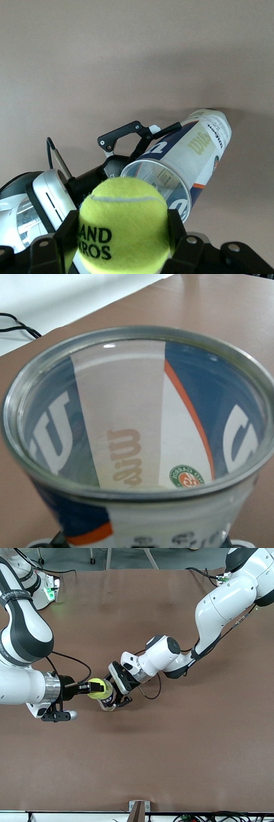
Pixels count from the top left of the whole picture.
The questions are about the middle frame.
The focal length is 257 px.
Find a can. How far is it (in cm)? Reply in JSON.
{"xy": [147, 538], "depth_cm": 8.0}
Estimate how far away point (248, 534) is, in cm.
26.0
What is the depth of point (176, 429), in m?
0.16
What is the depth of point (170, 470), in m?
0.18
